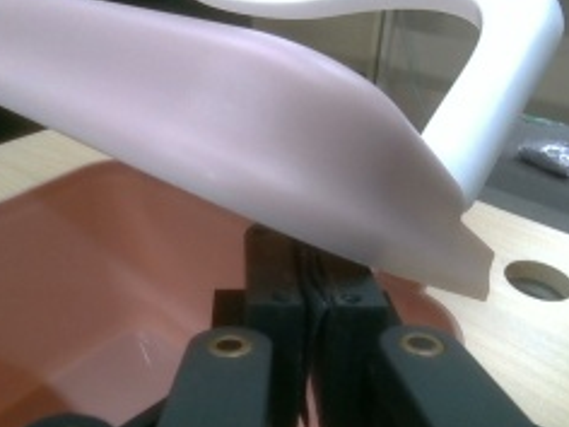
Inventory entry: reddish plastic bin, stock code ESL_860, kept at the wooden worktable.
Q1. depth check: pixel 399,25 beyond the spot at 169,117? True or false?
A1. True

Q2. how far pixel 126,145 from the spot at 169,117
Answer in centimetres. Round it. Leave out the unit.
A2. 1

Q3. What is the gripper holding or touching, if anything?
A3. A pale, smooth piece with a white handle

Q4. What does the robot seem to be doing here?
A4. Handling an object over a bin

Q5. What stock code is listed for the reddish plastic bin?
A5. The stock code listed for the bin is ESL_860.

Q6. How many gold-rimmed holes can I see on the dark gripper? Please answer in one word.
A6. Two

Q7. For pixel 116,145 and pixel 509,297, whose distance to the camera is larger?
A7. pixel 509,297

